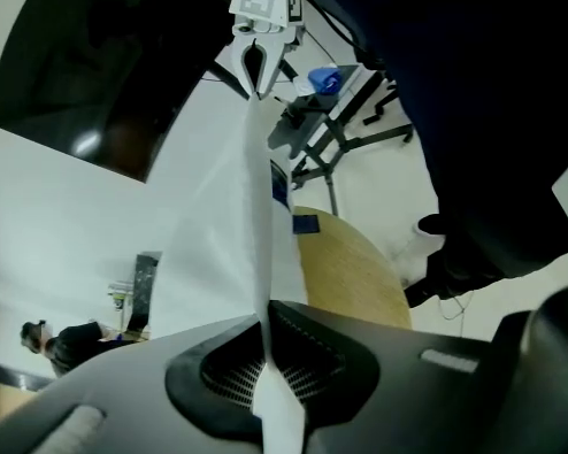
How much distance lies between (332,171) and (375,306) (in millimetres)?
998

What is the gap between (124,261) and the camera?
3.582 feet

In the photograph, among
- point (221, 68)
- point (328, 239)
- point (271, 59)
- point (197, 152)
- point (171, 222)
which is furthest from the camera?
point (171, 222)

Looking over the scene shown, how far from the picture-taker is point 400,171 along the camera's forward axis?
0.878 metres

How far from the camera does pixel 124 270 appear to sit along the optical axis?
1.147 metres

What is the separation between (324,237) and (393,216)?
74.2cm

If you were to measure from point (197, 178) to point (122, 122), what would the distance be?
0.654 meters

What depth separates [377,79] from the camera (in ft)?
3.418

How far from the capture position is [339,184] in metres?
1.103

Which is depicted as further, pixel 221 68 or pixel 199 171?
pixel 199 171

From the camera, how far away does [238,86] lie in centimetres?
55.6

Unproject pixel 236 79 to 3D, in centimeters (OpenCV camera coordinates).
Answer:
(-17.3, -57.3, 53.2)

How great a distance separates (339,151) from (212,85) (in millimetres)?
853

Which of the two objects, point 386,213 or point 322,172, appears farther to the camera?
point 322,172

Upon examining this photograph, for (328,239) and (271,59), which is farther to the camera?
(328,239)

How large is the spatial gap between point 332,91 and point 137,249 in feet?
5.263

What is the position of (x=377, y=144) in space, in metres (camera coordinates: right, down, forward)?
(0.607, -0.519, 0.990)

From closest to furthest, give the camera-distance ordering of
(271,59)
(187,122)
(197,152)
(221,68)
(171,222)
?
(271,59)
(221,68)
(187,122)
(197,152)
(171,222)

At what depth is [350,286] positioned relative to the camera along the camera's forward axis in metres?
0.272

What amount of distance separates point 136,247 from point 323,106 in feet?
4.974

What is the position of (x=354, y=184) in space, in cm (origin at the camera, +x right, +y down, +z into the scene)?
(44.2, -26.0, 103.8)

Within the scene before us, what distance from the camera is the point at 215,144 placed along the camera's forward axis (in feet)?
2.965

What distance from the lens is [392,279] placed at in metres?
0.237
